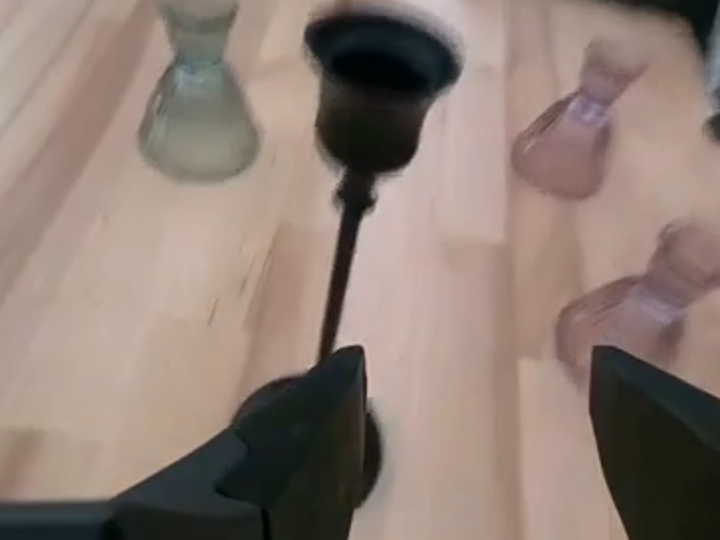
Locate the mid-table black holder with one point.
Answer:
[350, 165]

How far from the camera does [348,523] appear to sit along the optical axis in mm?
93

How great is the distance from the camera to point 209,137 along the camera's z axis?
1.227 ft

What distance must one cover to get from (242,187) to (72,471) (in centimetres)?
17.6

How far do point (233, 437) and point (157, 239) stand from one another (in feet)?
0.956

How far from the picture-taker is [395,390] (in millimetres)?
317

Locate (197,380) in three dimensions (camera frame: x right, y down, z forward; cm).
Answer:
(-7.4, 5.1, 30.4)

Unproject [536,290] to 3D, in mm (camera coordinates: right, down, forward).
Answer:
(104, 12, 371)

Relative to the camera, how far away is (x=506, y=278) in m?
0.373

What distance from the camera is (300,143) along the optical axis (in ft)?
1.350

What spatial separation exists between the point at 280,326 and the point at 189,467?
0.261 metres

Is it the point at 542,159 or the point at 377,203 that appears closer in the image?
the point at 377,203

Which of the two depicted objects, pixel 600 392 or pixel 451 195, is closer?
pixel 600 392

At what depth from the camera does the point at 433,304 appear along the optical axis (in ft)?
1.156

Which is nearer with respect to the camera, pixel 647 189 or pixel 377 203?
pixel 377 203

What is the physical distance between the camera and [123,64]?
42.9 cm

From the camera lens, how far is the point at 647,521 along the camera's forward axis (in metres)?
0.081
